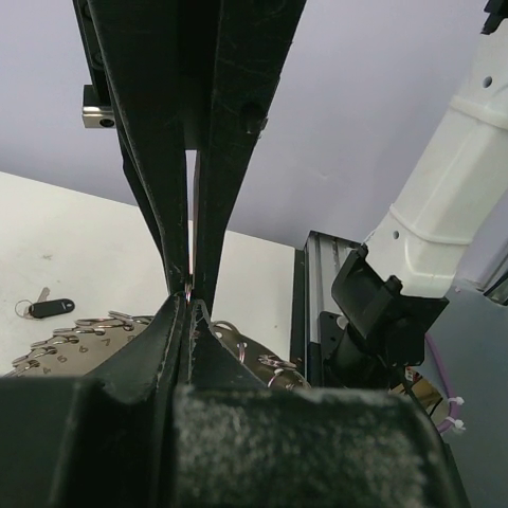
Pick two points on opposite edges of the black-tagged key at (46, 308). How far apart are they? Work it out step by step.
Real span ≈ 4.8 cm
Opposite edges: (28, 312), (74, 304)
Span in the image = √((74 − 28)² + (312 − 304)²) = 47 px
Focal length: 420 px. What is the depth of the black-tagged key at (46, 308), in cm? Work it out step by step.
Distance from the camera = focal length × real span ÷ span in the image = 420 × 4.8 ÷ 47 = 42.9 cm
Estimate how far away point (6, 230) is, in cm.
55.9
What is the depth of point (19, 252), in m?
0.526
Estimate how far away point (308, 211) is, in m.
0.671
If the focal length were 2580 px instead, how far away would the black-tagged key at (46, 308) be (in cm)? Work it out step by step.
Distance from the camera = focal length × real span ÷ span in the image = 2580 × 4.8 ÷ 47 = 263.5 cm
